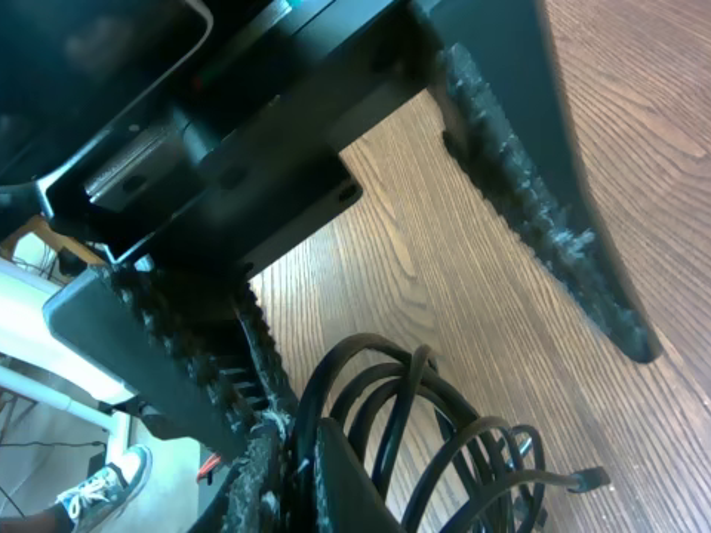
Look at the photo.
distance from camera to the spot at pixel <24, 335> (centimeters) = 32.2
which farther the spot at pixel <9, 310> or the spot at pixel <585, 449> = spot at pixel <585, 449>
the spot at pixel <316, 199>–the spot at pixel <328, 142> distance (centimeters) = 2.1
